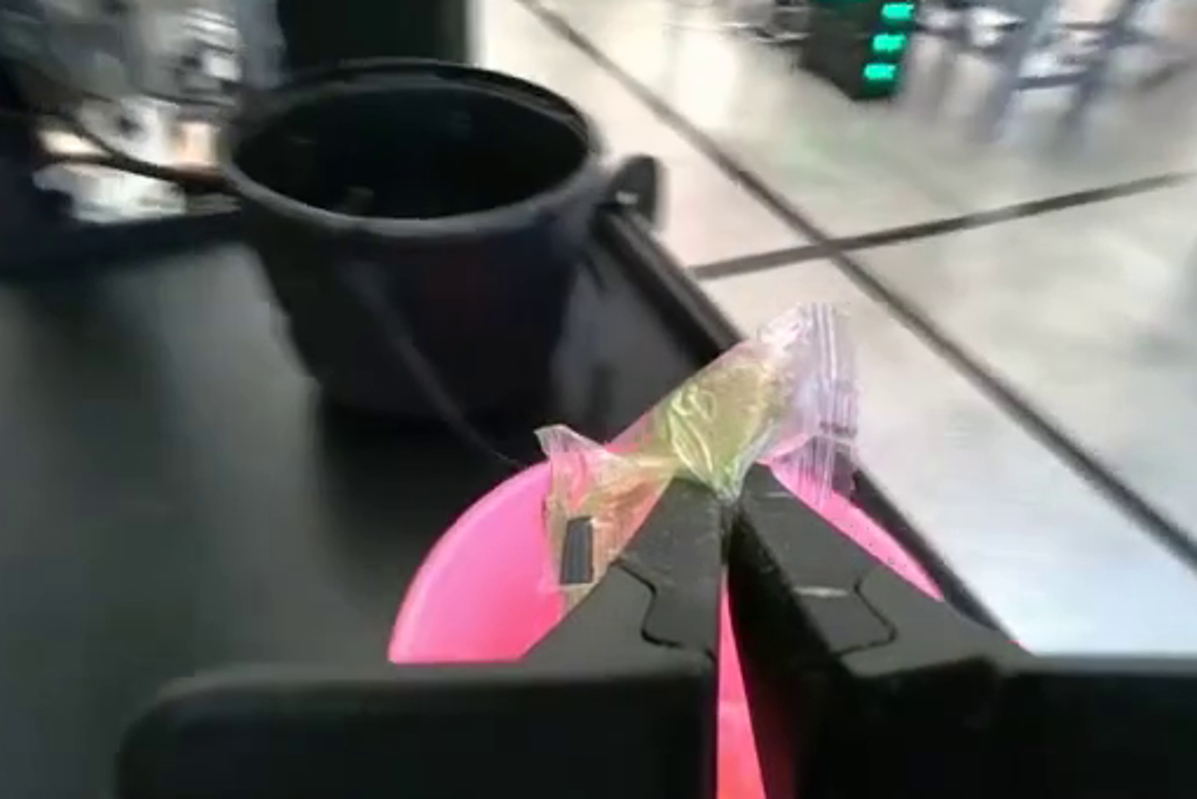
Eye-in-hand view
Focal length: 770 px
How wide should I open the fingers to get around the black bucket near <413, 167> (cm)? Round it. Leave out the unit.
15
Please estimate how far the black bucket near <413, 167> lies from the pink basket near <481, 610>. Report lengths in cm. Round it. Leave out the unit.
30
